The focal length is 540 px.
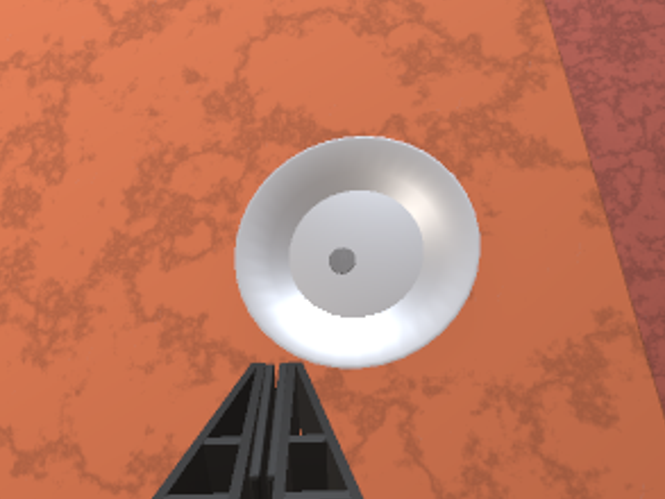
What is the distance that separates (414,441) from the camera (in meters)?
0.39

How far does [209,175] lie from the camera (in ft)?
1.66

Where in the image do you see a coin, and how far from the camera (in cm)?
[341,259], 44.8 cm

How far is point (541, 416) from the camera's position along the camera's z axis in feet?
1.27

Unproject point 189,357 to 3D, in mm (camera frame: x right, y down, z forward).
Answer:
(-121, 92, 447)

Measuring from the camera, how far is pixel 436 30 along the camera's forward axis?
0.52 metres

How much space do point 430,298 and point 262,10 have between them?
1.141 feet

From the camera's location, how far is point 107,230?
1.655ft

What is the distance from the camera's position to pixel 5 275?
0.51m

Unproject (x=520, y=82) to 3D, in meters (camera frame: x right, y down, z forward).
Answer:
(0.164, -0.143, 0.483)

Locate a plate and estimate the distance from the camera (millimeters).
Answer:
[389, 243], 448 millimeters

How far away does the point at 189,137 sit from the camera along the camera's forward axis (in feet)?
1.72

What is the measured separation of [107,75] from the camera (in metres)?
0.57
